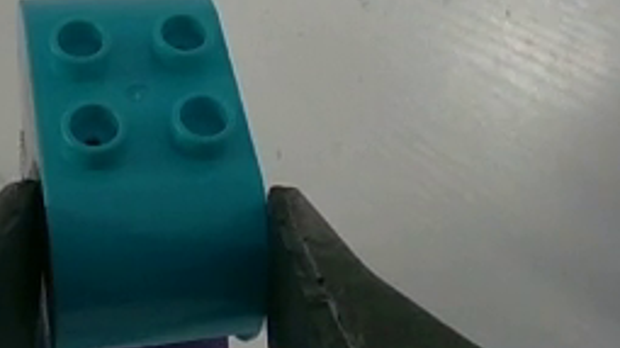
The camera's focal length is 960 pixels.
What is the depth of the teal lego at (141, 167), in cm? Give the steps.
True size ≈ 3.1 cm
Edges: (42, 180), (255, 153)
Size in pixels = √((255 - 42)² + (180 - 153)²) = 215 px
Distance from the camera = focal length · true size / size in pixels = 960 · 3.1 / 215 = 13.8 cm
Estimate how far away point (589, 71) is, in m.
0.277
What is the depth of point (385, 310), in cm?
9.4
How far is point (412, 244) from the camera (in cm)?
33.5
